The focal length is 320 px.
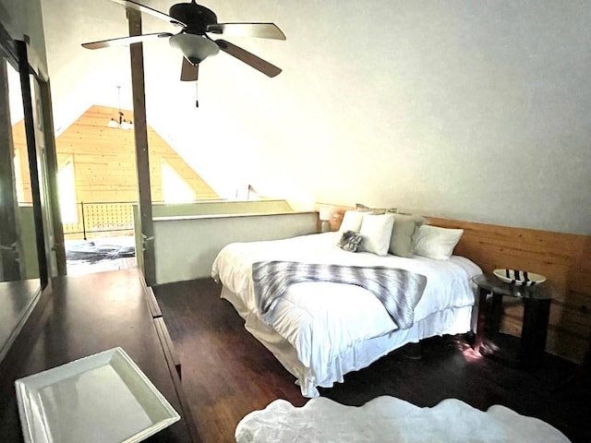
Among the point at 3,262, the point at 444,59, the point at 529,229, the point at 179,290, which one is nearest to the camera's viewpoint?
the point at 3,262

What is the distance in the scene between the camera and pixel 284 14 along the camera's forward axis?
2.65 meters

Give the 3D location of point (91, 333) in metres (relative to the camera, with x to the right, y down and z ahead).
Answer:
(-0.68, 0.37, 1.08)

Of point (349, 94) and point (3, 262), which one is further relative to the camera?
point (349, 94)

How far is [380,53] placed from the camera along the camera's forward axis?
2.44m

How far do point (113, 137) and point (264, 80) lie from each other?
18.7 feet

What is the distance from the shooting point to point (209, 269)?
14.3 ft

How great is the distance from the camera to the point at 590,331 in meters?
2.27

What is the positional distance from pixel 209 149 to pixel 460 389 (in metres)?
6.26

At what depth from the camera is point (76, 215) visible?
762 cm

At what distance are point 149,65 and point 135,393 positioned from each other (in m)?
5.52

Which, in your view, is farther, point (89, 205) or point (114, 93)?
point (89, 205)

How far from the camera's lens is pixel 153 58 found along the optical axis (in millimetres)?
4746

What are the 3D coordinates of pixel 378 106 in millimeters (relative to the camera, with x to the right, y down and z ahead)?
(746, -1037, 2910)

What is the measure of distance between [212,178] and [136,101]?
4.47m

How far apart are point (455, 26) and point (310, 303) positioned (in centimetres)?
187

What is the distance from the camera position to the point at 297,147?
4.43m

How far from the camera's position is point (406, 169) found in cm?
336

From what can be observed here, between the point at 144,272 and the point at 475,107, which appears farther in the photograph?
the point at 144,272

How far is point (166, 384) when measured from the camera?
808mm

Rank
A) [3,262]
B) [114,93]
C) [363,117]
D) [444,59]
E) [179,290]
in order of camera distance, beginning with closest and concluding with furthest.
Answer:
1. [3,262]
2. [444,59]
3. [363,117]
4. [179,290]
5. [114,93]

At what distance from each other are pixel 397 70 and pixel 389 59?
11 cm

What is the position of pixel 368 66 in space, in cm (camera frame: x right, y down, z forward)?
(60, -125, 262)
